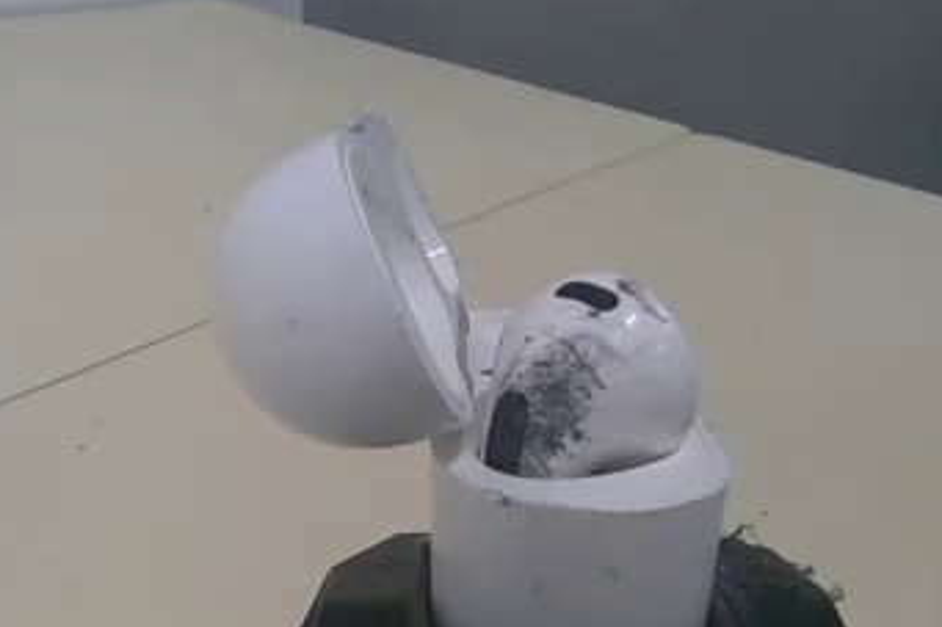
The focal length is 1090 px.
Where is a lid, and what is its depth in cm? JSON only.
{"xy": [338, 310], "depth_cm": 6.7}
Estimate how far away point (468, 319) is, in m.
0.075
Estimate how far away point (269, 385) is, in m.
0.072
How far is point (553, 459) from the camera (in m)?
0.070
